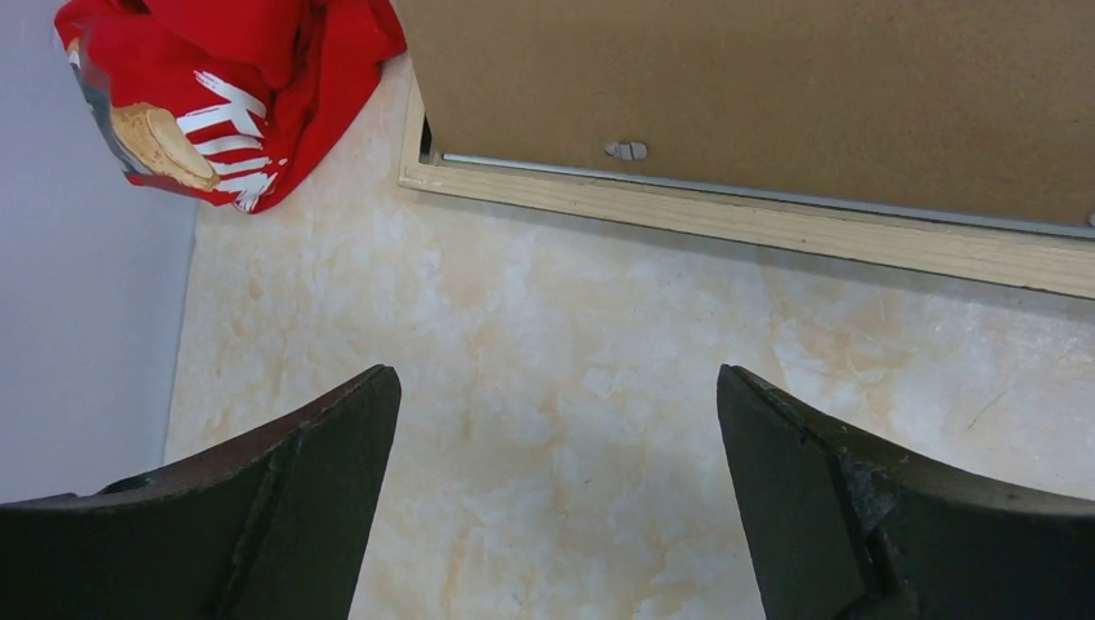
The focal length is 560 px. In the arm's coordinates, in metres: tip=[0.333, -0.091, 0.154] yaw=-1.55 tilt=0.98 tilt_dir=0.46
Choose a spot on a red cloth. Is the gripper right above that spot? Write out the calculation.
Red cloth: pixel (256, 67)
Going straight down, the gripper lands at: (708, 348)
Gap right in the picture ~ -0.249 m
Gap up in the picture ~ 0.160 m
Picture right, in the arm's axes = (cos(yaw), sin(yaw)) = (cos(-1.55), sin(-1.55)) = (0.021, -1.000)
Picture up, in the arm's axes = (-sin(yaw), cos(yaw)) = (1.000, 0.021)
Move = gap right * picture right + gap up * picture up = -0.249 * (0.021, -1.000) + 0.160 * (1.000, 0.021) = (0.155, 0.252) m
New position = tip + move = (0.333, -0.091) + (0.155, 0.252) = (0.488, 0.161) m
Distance to move = sqrt(0.155**2 + 0.252**2) = 0.296 m
Lined up (within 0.02 m)? 0.296 >= 0.02, so no
